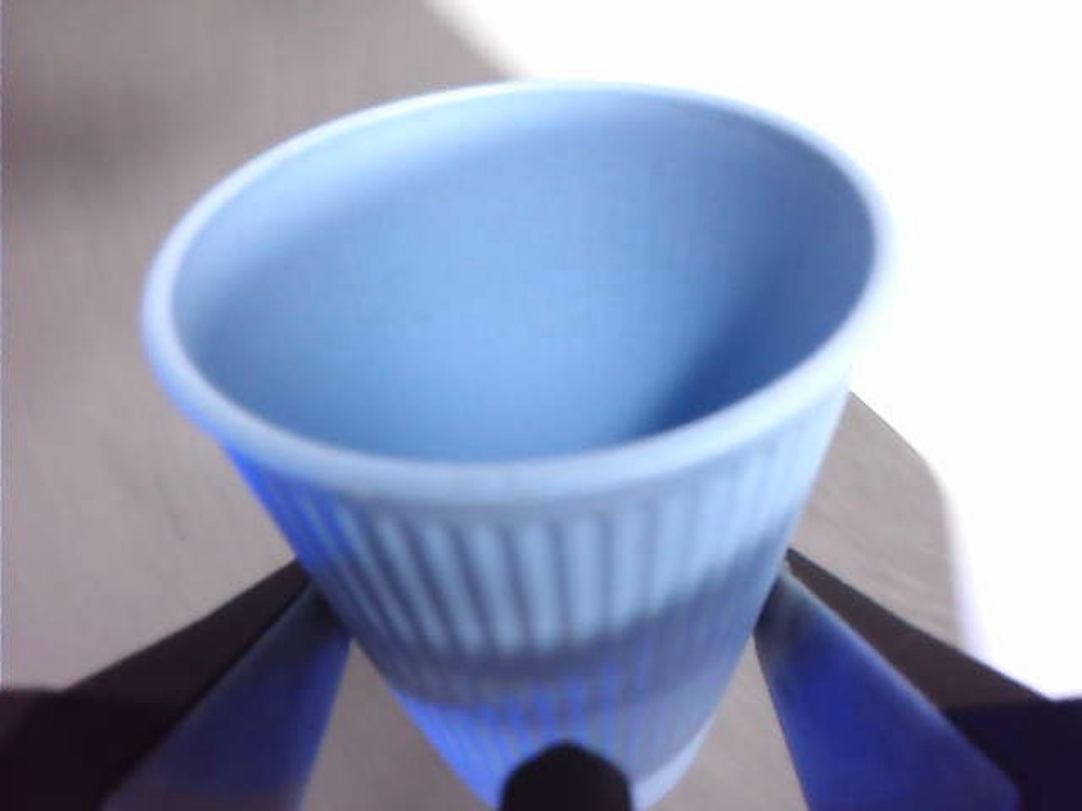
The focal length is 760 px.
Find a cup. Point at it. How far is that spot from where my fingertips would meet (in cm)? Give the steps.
Where the fingertips would meet: at (553, 549), depth ≈ 13.4 cm
Cup: at (526, 424), depth ≈ 14.2 cm
Forward = object depth - fingertip depth = 14.2 - 13.4 = 0.8 cm
Right of the fingertips ≈ -0.5 cm
Down from the fingertips ≈ -2.2 cm
Straight-line distance = √(forward² + right² + down²) = √(0.8² + (-0.5)² + (-2.2)²) = 2.4 cm
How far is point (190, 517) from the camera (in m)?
0.333
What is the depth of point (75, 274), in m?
0.343
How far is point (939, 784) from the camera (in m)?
0.081
